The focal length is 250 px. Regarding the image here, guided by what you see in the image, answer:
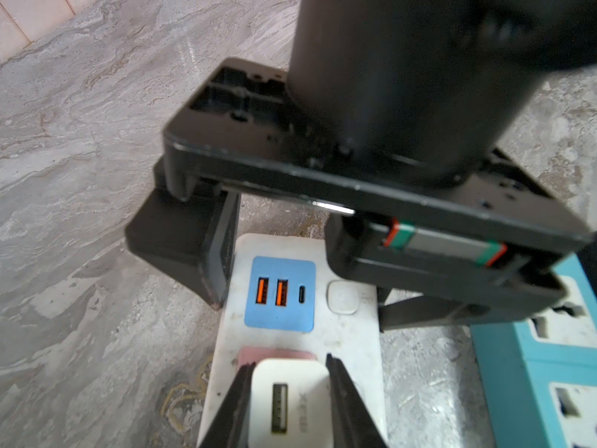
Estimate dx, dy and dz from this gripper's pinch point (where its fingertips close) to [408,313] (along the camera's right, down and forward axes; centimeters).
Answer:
(5.0, -1.6, 1.6)

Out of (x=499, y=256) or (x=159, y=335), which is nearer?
(x=499, y=256)

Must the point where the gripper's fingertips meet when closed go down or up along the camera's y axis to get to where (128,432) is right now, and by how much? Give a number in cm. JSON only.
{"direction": "down", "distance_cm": 4.5}

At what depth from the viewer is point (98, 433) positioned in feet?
0.390

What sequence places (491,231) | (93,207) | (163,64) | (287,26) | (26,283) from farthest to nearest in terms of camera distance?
(287,26) > (163,64) > (93,207) > (26,283) > (491,231)

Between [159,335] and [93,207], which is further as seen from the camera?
[93,207]

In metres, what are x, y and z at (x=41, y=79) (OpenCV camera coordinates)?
(-0.247, -0.130, 0.233)

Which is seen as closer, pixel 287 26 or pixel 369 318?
pixel 369 318

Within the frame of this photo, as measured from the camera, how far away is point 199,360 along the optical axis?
0.137 metres

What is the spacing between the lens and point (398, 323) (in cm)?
11.7

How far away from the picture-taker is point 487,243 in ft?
0.203

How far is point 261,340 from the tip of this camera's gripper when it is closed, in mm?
25

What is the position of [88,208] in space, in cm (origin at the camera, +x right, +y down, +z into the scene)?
(-15.0, -1.0, 17.4)

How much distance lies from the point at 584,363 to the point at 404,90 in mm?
161

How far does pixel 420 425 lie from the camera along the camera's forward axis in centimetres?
13.1

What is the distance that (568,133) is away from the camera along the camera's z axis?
0.243m

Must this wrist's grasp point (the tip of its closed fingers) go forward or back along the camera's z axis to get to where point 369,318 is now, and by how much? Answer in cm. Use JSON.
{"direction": "forward", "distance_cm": 3.0}

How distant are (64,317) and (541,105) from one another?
426mm

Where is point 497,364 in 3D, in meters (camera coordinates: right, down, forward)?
(0.105, 0.069, 0.135)

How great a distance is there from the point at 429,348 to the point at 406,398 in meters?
0.030

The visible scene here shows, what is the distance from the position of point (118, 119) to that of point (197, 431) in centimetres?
23.1

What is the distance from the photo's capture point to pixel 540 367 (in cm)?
12.0

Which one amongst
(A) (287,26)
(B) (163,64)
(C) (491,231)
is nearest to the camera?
(C) (491,231)

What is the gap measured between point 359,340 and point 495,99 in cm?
10.4

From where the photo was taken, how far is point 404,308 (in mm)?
112

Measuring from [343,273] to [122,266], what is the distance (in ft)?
0.506

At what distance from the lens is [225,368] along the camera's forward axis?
11.0 centimetres
